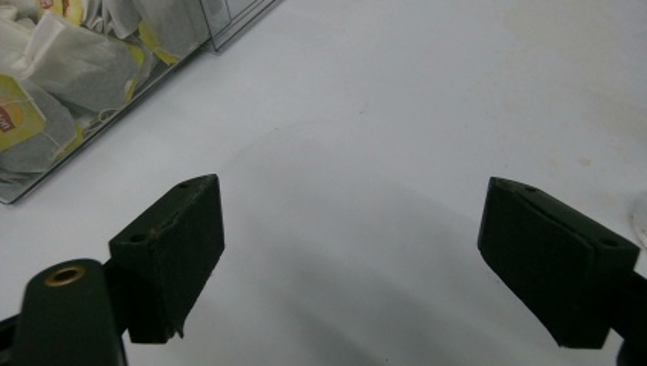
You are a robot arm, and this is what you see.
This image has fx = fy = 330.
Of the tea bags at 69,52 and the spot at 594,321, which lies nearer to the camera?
The spot at 594,321
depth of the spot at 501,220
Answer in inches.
3.4 inches
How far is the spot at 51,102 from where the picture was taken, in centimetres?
14.4 centimetres
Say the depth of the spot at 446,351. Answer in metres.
0.116 metres
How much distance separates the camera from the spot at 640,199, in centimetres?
14.8 centimetres
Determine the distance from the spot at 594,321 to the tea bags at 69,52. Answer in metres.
0.200 metres
